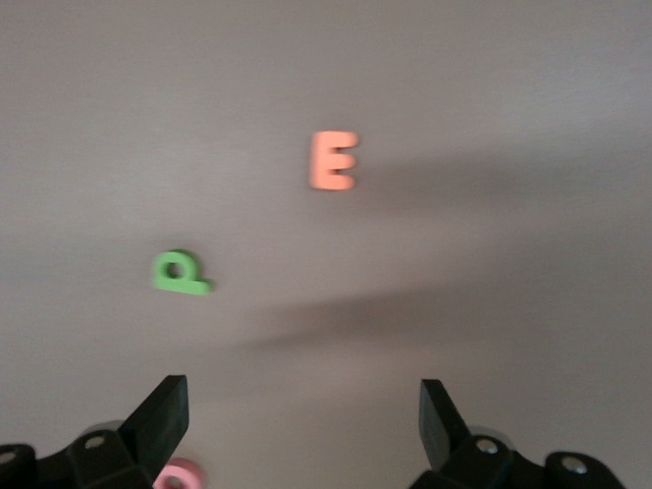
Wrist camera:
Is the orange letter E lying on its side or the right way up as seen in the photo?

The E appears the right way up.

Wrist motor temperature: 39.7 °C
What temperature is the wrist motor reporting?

The wrist motor is reporting 39.7 °C.

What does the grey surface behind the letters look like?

Plain, with soft blurry shadows

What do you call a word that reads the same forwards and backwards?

It is called a palindrome.

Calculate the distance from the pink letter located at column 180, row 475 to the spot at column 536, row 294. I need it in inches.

10.4 inches

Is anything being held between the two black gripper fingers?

No, nothing is held between the fingers.

